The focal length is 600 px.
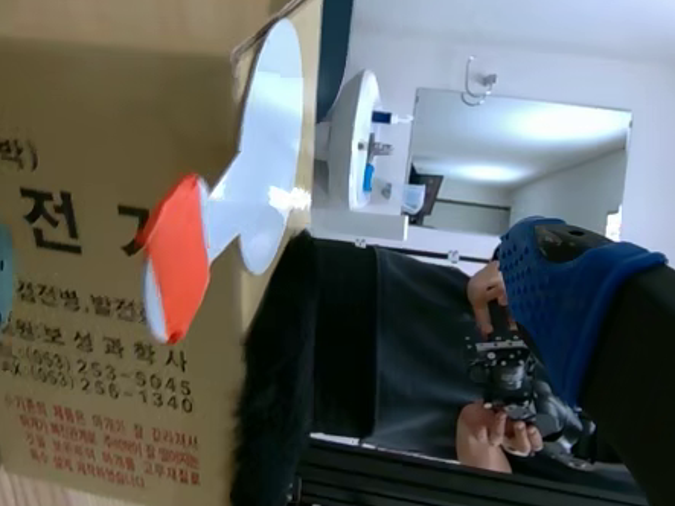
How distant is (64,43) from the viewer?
12.9 centimetres

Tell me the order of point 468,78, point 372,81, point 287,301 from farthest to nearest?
1. point 468,78
2. point 372,81
3. point 287,301

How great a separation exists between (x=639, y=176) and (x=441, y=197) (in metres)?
0.996

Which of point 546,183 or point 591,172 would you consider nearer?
point 591,172

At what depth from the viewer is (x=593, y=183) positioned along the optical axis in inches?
112.02

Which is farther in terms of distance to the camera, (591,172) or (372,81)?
(591,172)

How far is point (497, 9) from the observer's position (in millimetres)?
2331

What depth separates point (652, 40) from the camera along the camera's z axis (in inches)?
93.69

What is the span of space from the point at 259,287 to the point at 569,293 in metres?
0.101

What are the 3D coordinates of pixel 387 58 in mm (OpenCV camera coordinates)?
(234, -905, 2743)

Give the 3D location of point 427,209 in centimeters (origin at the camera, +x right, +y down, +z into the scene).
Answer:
(43.3, -21.2, 290.4)

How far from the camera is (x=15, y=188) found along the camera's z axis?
0.503 ft

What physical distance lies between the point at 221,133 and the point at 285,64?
0.122 feet

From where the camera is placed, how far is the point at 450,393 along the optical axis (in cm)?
103.1

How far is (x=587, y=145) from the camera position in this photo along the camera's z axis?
2867 millimetres

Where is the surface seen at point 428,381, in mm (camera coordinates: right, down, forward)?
(154, 217, 1031)

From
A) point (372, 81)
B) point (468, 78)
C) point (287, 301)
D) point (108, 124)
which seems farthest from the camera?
point (468, 78)

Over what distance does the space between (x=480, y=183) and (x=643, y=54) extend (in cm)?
104.9

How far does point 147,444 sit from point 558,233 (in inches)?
6.32

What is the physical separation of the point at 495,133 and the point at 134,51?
116.76 inches

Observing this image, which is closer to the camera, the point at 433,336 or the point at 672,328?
the point at 672,328

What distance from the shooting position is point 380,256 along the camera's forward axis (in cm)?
106.6

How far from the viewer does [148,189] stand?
14.6 cm
